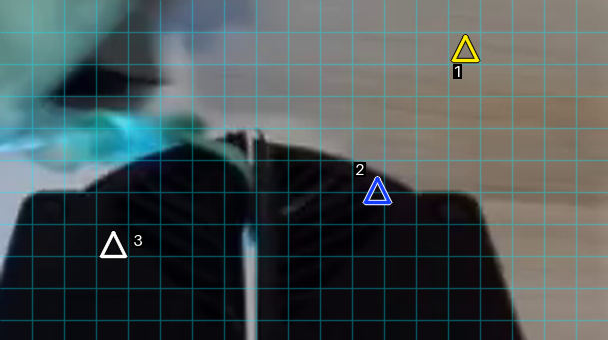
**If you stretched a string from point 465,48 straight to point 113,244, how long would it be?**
0.154 m

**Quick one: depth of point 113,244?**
Approximately 0.156 m.

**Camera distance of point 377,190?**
Depth: 0.171 m.

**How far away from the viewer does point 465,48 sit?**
0.270 m.

